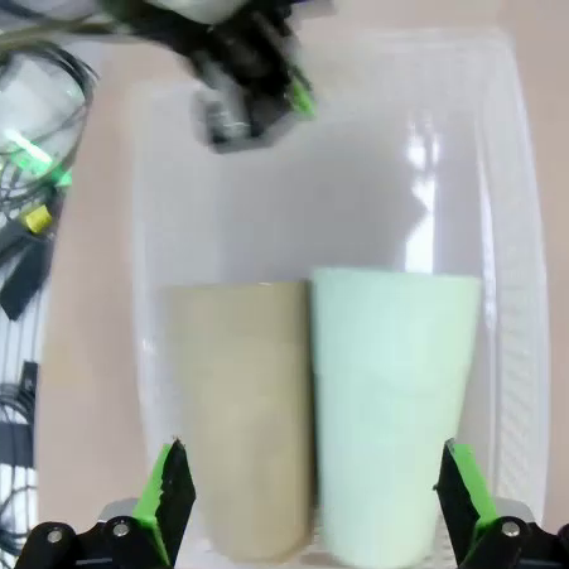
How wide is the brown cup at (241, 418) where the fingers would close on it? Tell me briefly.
Looks like 7.2 centimeters.

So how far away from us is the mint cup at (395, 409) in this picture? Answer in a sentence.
I'd say 20.3 centimeters.

